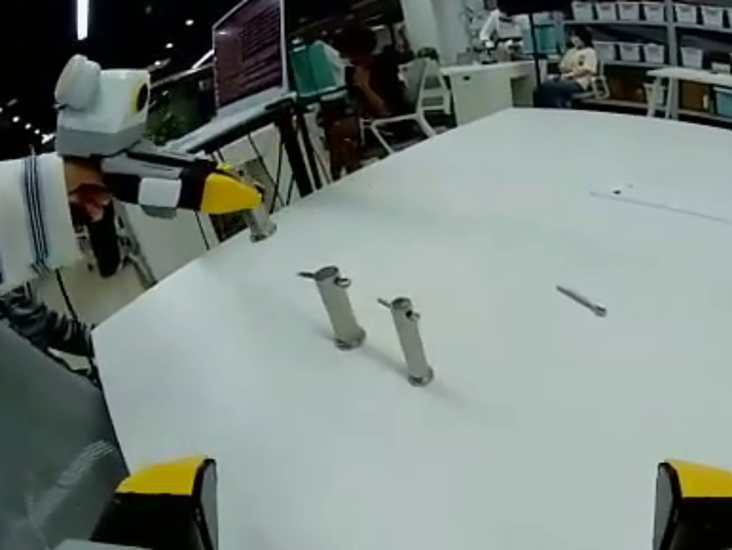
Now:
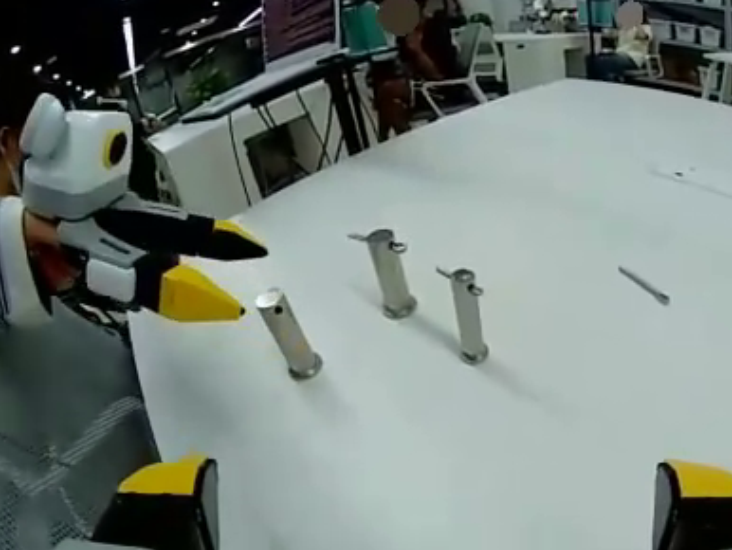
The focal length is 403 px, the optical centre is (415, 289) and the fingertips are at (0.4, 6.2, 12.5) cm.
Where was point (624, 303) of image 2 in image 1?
[564, 319]
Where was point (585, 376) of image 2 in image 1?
[527, 389]
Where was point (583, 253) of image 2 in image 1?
[522, 275]
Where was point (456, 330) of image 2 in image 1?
[401, 356]
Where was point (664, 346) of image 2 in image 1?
[607, 356]
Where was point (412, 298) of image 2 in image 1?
[360, 330]
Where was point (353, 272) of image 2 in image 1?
[305, 308]
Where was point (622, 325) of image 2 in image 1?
[563, 339]
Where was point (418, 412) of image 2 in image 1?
[370, 434]
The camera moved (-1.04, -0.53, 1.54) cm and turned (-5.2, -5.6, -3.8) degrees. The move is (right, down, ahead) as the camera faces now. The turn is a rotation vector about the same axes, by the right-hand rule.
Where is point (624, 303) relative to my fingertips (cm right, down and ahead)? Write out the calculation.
Match in image 1: (564, 319)
Lens distortion: too large to triangulate
Estimated depth ≈ 26.3 cm
Right of the camera ≈ 15.0 cm
Down from the camera ≈ 1.0 cm
Offset = (right, down, depth) - fingertips = (15.0, 1.0, 26.3) - (0.4, 6.2, 12.5) = (14.6, -5.2, 13.8) cm
If I closed now, would that point be between the fingertips? no
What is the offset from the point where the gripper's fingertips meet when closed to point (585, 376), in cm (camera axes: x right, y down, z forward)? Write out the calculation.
Match in image 1: (527, 389)
Lens distortion: too large to triangulate
Estimated depth ≈ 22.3 cm
Right of the camera ≈ 10.2 cm
Down from the camera ≈ 5.2 cm
Offset = (right, down, depth) - fingertips = (10.2, 5.2, 22.3) - (0.4, 6.2, 12.5) = (9.8, -1.0, 9.8) cm
If I closed now, would that point be between the fingertips? no
